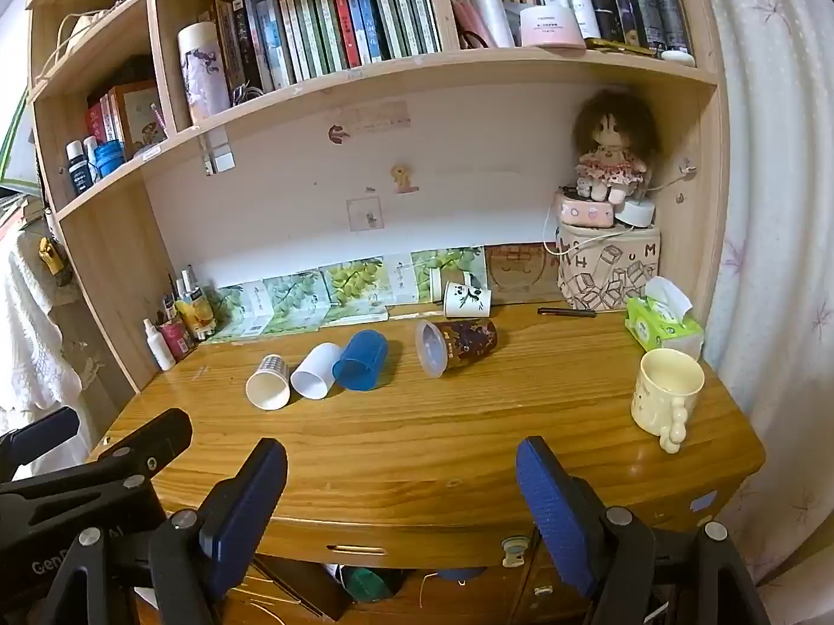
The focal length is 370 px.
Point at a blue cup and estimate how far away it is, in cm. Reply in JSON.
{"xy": [360, 370], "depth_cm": 55.7}
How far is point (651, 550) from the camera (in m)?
0.058
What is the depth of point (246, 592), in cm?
73.5
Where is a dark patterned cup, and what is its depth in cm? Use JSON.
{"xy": [455, 346], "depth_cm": 53.0}
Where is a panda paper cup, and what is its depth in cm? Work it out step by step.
Location: (467, 300)
Edges: (443, 300), (491, 300)
Span in the image = 491 - 443 = 48 px
Physical span ~ 8.9 cm
Depth = focal length * physical span / span in the image = 370 * 8.9 / 48 = 68.6 cm
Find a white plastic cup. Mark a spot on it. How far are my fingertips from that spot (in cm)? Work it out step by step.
Where the fingertips would meet: at (406, 445), depth ~ 12.9 cm
White plastic cup: at (314, 379), depth ~ 55.8 cm
Ahead = object depth - fingertip depth = 55.8 - 12.9 = 42.9 cm
Right of the fingertips ~ -13.8 cm
Down from the fingertips ~ 1.8 cm
Total distance = sqrt(ahead**2 + right**2 + down**2) = sqrt(42.9**2 + (-13.8)**2 + 1.8**2) = 45.1 cm
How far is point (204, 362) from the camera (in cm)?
74.0
